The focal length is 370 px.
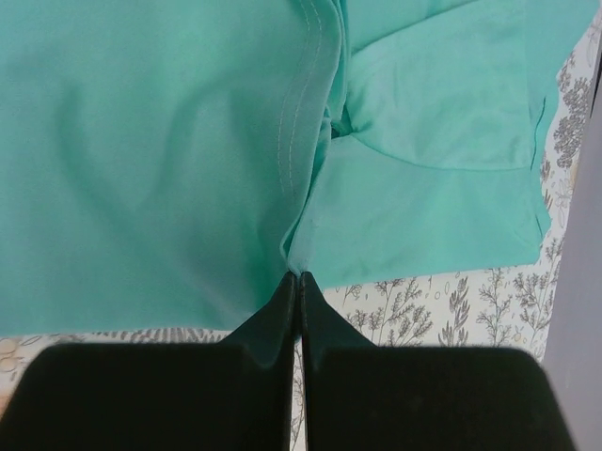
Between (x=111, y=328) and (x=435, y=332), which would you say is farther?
(x=435, y=332)

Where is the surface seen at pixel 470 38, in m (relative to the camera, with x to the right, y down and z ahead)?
(0.118, -0.133, 0.255)

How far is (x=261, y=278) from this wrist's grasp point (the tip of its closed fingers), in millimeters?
45

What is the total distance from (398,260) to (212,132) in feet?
0.540

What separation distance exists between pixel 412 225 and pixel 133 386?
0.258 m

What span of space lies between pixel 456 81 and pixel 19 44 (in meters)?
0.252

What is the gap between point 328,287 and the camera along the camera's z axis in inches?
10.28

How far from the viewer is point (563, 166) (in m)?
0.344

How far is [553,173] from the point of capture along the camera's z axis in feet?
1.113

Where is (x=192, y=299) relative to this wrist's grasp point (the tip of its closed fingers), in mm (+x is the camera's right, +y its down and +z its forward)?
(-56, 17, 44)

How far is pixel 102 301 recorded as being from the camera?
18.5cm

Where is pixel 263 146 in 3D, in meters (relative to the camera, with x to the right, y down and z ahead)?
(-0.019, -0.042, 0.187)

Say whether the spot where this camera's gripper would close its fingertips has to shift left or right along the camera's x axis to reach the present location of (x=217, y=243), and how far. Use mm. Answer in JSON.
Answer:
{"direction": "left", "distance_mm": 42}

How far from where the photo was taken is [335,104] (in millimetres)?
209

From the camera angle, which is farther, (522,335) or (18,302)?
(522,335)

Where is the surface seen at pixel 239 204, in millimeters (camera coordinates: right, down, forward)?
(-32, -13, 192)

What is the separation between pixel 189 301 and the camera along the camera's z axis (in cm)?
19.3

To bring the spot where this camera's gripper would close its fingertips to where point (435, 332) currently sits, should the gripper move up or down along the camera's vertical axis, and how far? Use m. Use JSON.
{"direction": "down", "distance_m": 0.069}

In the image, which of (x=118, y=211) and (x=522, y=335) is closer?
(x=118, y=211)

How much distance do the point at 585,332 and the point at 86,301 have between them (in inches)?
17.56

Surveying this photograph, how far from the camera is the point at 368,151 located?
23.4 cm

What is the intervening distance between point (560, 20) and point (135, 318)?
369 mm

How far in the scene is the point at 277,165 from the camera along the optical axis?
0.185 metres

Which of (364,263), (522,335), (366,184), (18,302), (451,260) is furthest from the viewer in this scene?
(522,335)

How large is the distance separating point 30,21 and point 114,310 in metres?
0.134

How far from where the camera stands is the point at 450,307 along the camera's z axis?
31.8 cm

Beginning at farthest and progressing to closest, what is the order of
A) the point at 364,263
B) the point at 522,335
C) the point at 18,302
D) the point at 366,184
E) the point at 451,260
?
the point at 522,335
the point at 451,260
the point at 364,263
the point at 366,184
the point at 18,302
